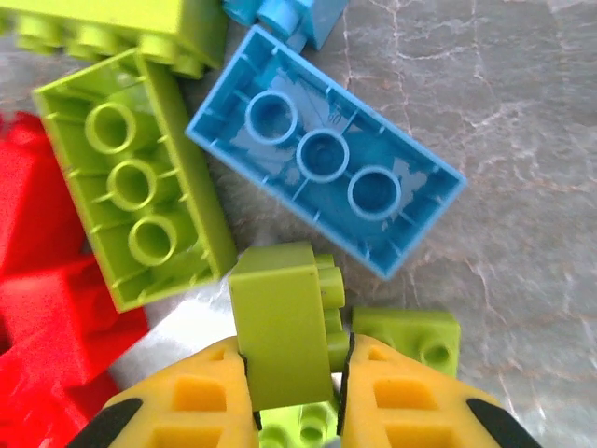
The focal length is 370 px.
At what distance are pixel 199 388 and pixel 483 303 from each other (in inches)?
3.48

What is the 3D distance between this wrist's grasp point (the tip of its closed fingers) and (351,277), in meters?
0.033

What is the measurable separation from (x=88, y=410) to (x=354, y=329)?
89 mm

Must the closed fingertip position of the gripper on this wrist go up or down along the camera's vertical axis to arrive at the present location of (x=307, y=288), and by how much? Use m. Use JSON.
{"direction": "up", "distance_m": 0.020}

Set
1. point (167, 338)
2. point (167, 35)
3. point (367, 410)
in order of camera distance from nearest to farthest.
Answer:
point (367, 410) → point (167, 35) → point (167, 338)

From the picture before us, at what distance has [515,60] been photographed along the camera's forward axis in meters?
0.103

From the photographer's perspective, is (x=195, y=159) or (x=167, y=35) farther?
(x=195, y=159)

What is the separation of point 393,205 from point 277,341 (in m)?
0.042

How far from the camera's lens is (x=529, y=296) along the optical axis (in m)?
0.112

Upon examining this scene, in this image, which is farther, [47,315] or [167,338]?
[167,338]

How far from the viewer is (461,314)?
115 millimetres

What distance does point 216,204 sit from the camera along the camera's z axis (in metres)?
0.110

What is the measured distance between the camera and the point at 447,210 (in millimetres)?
111

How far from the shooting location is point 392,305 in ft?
0.383

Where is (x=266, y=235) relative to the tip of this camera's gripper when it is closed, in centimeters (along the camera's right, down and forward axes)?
(-1.2, -3.0, 2.5)

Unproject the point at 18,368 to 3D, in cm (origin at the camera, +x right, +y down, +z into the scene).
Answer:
(-8.4, 4.4, 10.7)

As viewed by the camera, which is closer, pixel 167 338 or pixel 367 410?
pixel 367 410

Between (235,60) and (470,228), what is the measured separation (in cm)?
8.2

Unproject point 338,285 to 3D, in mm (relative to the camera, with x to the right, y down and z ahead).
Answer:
(9, 15, 87)

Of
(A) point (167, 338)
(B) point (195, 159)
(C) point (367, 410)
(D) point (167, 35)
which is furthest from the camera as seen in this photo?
(A) point (167, 338)

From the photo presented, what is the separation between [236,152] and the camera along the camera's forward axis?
0.339ft

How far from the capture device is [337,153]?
0.100m

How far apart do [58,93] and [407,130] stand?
9.8 cm

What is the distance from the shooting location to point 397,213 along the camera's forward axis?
0.105m

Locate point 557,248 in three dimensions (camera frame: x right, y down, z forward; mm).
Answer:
(77, 8, 109)

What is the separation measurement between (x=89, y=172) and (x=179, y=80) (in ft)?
0.128

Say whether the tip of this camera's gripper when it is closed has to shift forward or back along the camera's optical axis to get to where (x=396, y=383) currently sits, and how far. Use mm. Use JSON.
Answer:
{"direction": "back", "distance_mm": 23}
